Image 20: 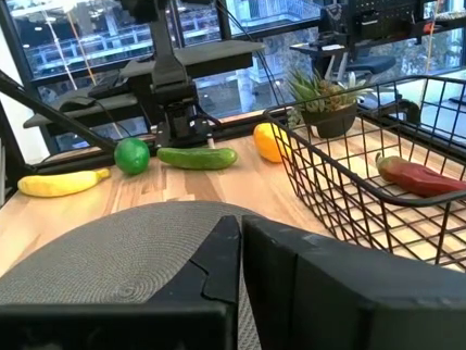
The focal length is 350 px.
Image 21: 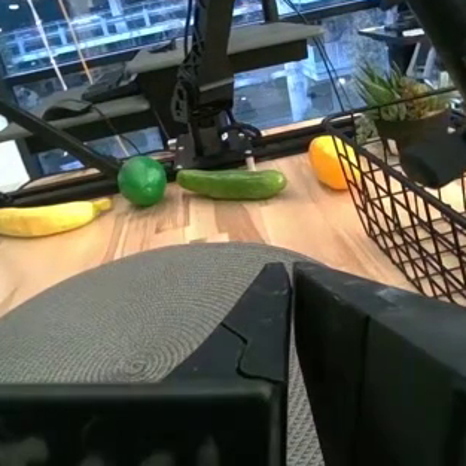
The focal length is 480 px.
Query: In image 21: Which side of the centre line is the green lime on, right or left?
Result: left
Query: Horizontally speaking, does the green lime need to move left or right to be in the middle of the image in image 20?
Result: right
